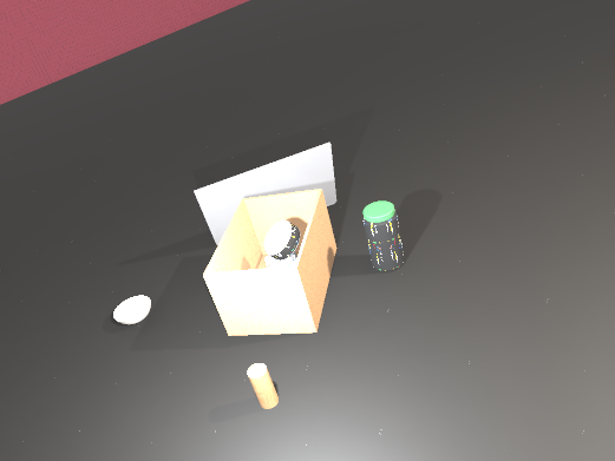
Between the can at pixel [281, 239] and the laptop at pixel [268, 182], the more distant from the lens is the laptop.
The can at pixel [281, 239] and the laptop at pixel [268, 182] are 0.27 m apart.
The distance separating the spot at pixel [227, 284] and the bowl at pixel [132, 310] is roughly 0.38 m.
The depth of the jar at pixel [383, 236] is 1.20 m.
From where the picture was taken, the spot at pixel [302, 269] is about 1.09 m away.
